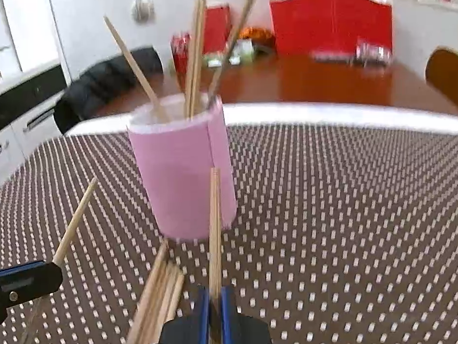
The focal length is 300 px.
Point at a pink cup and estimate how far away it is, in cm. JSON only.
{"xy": [176, 155], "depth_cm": 22.0}
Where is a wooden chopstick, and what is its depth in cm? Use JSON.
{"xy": [129, 57], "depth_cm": 24.9}
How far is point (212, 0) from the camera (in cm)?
98.6
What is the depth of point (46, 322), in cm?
22.0
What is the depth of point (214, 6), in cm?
91.2
